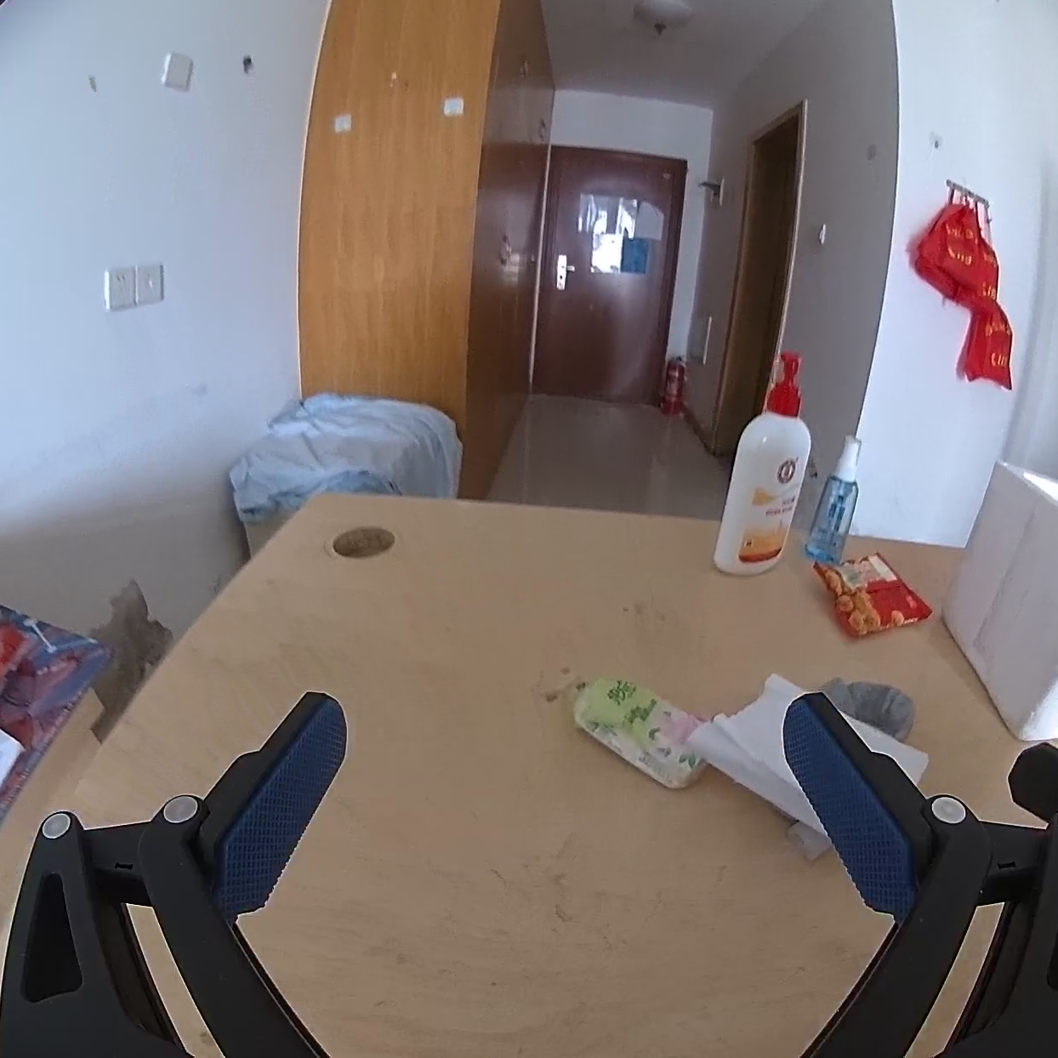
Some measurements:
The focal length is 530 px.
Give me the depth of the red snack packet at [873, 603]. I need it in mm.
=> 391 mm
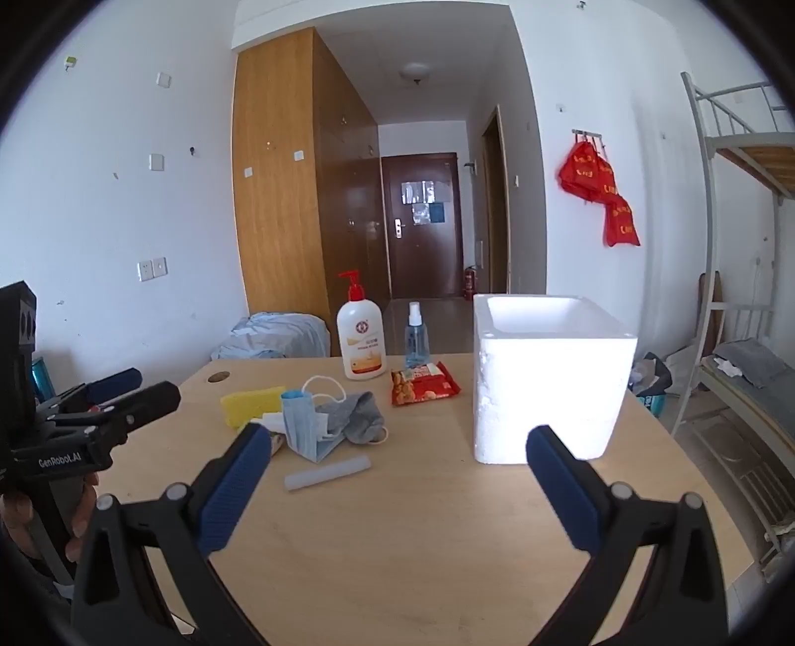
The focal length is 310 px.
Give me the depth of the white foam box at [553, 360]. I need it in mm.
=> 265 mm
